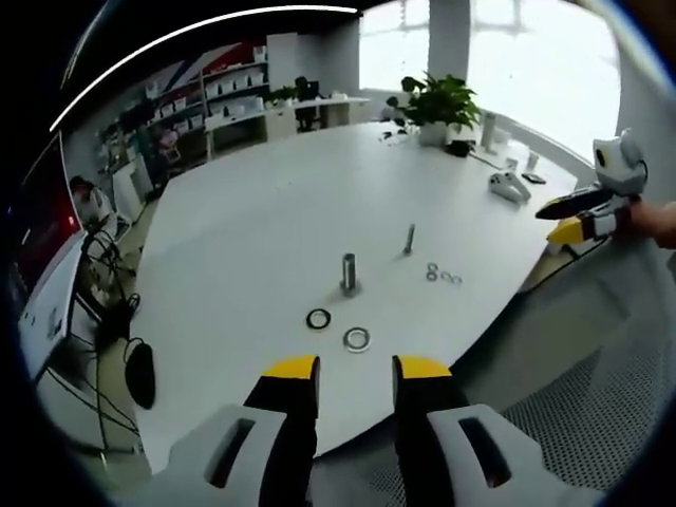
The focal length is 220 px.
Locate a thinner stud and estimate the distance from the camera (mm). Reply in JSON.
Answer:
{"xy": [409, 239], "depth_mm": 369}

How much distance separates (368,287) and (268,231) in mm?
247

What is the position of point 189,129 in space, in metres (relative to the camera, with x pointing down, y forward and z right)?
(-2.954, 3.488, -3.746)

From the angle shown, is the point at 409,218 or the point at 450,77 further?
the point at 450,77

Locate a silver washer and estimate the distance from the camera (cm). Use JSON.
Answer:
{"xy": [357, 339], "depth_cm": 28.1}

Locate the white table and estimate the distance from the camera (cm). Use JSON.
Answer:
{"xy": [264, 211], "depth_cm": 50.4}

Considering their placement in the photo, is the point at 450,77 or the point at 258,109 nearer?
the point at 450,77

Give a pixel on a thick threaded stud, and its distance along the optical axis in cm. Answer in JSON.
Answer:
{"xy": [349, 273], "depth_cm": 30.2}

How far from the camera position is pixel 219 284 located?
1.138 feet

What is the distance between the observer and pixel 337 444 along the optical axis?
7.25 inches

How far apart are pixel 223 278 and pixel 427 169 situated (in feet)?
2.19

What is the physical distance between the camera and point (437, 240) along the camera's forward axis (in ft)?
1.38

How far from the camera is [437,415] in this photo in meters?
0.05

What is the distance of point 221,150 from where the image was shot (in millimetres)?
3709

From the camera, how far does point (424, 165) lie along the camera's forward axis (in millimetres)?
708

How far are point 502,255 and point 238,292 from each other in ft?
1.66

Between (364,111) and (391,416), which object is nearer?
(391,416)

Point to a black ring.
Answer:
(318, 318)

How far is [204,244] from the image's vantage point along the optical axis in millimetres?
426

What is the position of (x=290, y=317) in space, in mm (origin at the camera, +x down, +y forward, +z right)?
(86, 306, -88)

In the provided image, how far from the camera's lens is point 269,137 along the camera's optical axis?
2583 millimetres

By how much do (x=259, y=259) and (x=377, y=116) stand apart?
13.213ft
